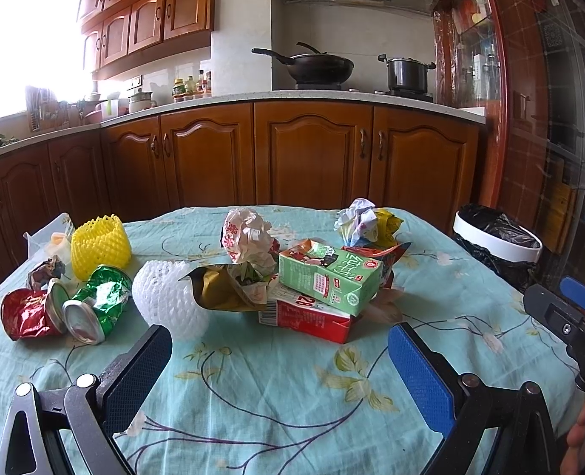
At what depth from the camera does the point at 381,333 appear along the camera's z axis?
0.222 m

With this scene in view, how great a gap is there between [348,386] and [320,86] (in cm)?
117.1

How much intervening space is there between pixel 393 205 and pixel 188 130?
0.911 meters

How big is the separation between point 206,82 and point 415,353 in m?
1.664

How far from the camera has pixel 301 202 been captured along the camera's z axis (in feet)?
3.474

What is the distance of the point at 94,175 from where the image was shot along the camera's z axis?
109.0 centimetres

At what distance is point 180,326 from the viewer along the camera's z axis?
0.185 m

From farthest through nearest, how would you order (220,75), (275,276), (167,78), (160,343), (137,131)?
(167,78), (220,75), (137,131), (275,276), (160,343)

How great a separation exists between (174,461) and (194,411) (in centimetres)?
4.3

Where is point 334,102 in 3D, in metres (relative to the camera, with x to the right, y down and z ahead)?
(0.159, -0.498, 0.871)

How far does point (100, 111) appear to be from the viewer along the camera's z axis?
1202mm

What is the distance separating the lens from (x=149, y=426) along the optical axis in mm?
124

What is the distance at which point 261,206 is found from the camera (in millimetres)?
735

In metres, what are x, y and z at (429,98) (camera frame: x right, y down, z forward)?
(0.624, -0.632, 0.952)

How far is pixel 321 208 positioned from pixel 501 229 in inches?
27.70

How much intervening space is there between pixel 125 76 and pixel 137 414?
2.235 m

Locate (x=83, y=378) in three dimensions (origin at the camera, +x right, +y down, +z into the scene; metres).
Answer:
(-0.068, 0.046, 0.056)

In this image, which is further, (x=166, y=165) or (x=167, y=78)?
(x=167, y=78)

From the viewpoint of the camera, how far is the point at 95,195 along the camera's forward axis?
1112 mm

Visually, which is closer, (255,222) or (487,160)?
(255,222)

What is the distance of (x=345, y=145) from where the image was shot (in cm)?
93.3

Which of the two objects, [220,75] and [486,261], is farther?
[220,75]

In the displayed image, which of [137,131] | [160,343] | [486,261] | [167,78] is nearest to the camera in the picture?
[160,343]
